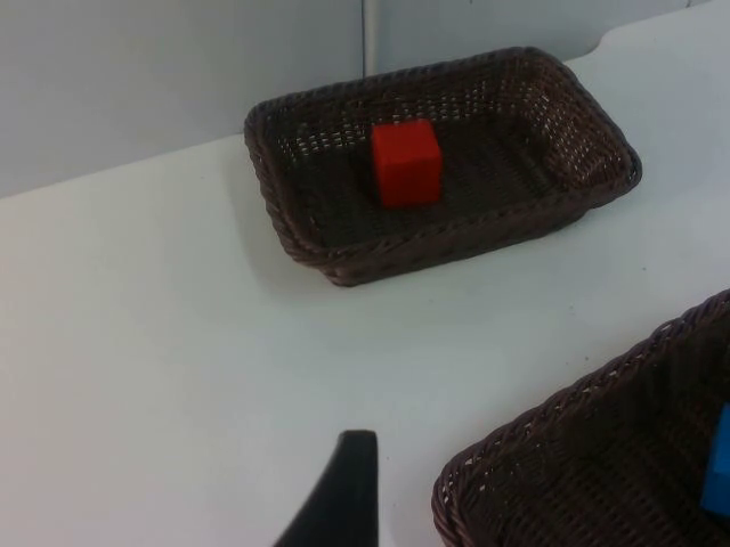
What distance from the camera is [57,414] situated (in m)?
0.506

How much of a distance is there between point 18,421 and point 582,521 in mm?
392

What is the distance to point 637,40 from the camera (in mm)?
768

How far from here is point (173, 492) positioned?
0.470 m

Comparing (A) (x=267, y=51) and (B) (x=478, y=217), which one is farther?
(A) (x=267, y=51)

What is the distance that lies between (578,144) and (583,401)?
0.854 ft

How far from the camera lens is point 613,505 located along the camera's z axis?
452 millimetres

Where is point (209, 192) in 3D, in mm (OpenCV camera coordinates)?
(-146, -86, 638)

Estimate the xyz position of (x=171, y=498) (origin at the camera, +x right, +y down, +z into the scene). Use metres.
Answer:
(-0.131, 0.141, 0.468)

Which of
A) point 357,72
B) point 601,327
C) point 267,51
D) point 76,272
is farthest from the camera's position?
point 357,72

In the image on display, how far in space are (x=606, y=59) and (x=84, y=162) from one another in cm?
53.6

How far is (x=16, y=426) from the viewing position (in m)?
0.500

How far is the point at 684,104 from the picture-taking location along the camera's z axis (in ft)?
2.310

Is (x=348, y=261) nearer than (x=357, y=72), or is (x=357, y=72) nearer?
(x=348, y=261)

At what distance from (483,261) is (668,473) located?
214mm

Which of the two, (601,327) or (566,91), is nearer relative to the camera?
(601,327)

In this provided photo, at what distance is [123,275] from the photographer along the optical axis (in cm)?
58.1

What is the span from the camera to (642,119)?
69.1 cm

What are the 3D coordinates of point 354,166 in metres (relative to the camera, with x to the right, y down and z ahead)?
(-0.014, -0.108, 0.632)

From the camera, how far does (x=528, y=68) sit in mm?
641

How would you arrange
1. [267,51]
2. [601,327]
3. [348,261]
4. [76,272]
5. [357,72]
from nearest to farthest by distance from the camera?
[348,261], [601,327], [76,272], [267,51], [357,72]

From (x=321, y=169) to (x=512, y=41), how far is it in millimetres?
266

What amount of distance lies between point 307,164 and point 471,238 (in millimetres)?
176
